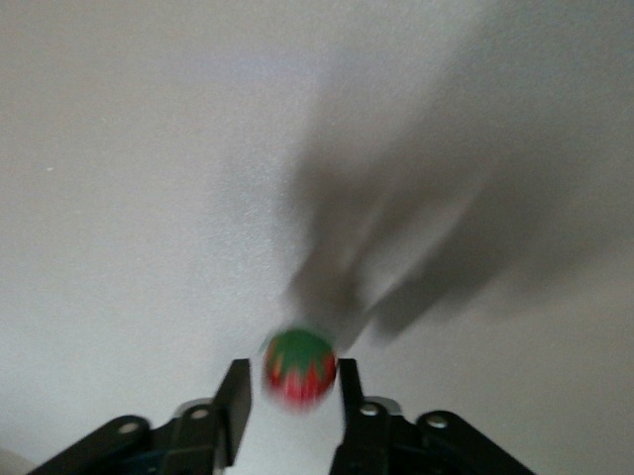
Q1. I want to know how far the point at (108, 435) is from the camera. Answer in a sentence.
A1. The image puts the point at (108, 435) at a depth of 4 inches.

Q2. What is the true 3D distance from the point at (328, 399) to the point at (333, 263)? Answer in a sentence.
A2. From the point at (328, 399) to the point at (333, 263) it is 3 inches.

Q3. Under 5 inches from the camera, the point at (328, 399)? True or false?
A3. false

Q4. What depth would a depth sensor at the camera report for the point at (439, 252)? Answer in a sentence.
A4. The point at (439, 252) has a depth from the camera of 6 inches.

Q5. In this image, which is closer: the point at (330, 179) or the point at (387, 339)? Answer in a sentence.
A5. Between the point at (330, 179) and the point at (387, 339), the one more in the foreground is the point at (330, 179).

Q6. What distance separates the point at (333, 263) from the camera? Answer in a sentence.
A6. The range from the camera to the point at (333, 263) is 6 inches.

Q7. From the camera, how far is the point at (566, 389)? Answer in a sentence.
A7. The camera depth at the point at (566, 389) is 6 inches.

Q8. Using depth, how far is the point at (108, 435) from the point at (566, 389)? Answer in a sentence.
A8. The distance of the point at (108, 435) from the point at (566, 389) is about 7 inches.

